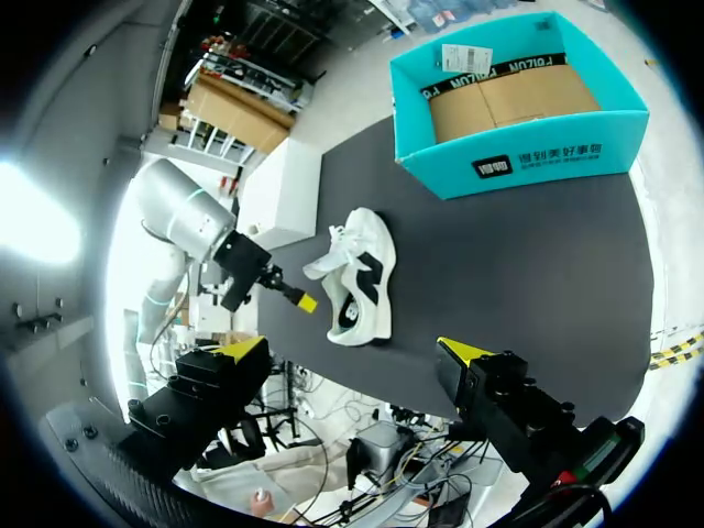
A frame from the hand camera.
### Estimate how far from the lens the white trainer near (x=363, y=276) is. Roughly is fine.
about 17 inches

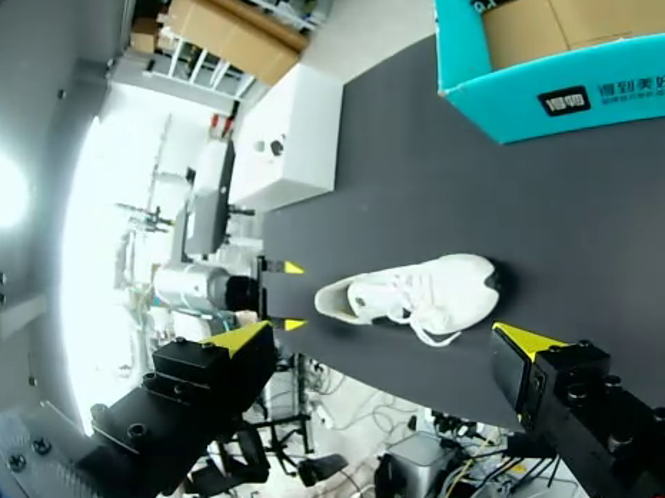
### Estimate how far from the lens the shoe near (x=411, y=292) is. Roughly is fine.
about 15 inches

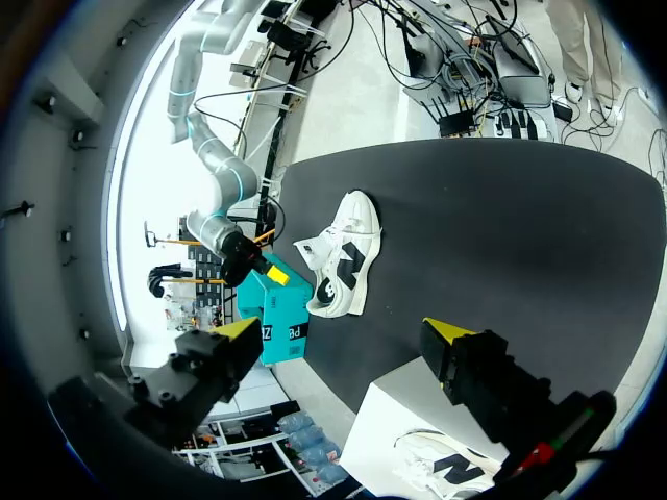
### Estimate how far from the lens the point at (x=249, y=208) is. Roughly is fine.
about 126 inches

